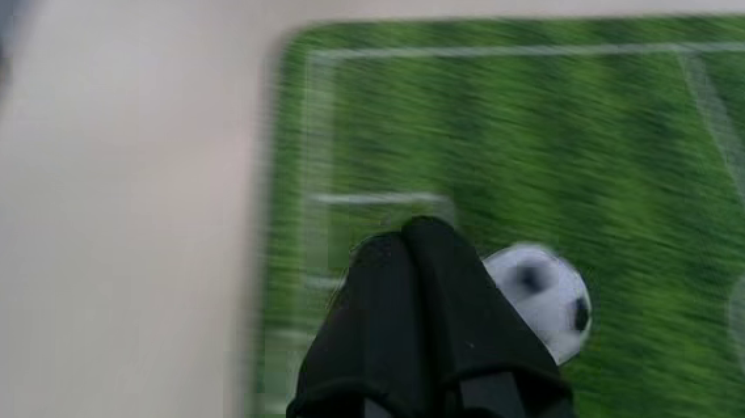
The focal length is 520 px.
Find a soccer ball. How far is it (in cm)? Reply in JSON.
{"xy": [541, 283], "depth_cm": 10.0}
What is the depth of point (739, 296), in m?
0.112
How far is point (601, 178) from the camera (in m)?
0.127
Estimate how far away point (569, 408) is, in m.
0.065
